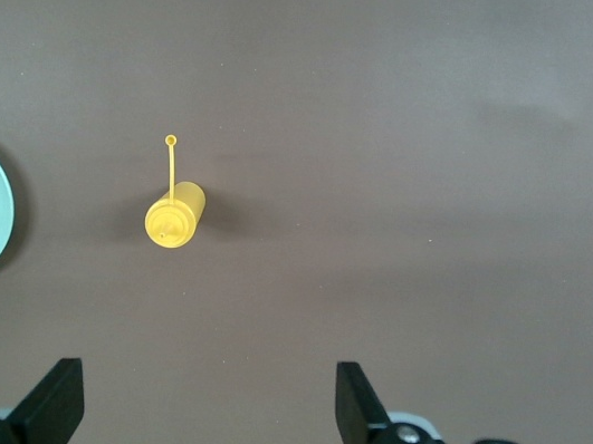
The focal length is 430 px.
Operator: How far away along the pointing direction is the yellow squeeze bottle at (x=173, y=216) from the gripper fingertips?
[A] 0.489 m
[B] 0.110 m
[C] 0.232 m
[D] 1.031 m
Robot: [C]
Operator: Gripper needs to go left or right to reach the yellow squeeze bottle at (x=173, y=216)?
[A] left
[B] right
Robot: [A]
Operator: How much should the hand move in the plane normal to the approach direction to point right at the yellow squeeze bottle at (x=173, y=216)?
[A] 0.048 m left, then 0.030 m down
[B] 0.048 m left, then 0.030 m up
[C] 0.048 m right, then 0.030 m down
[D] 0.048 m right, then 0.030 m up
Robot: [B]
